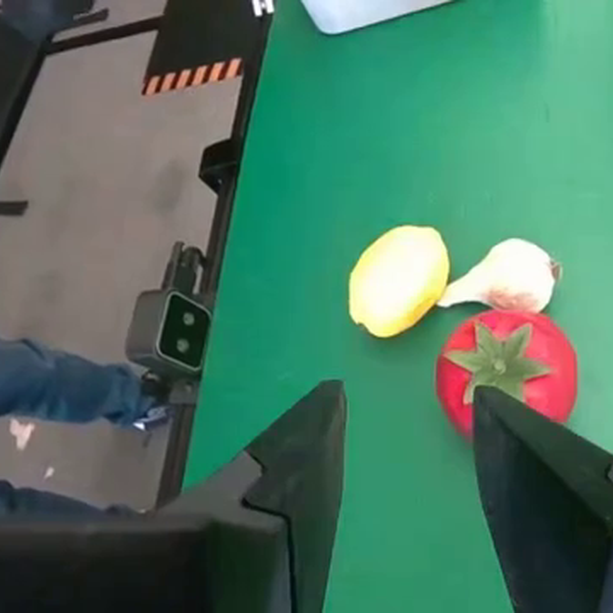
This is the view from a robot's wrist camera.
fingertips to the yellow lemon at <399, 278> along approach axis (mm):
191
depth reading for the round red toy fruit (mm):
248
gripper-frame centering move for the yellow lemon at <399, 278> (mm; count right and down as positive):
[9, 33]
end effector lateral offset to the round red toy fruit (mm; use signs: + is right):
55
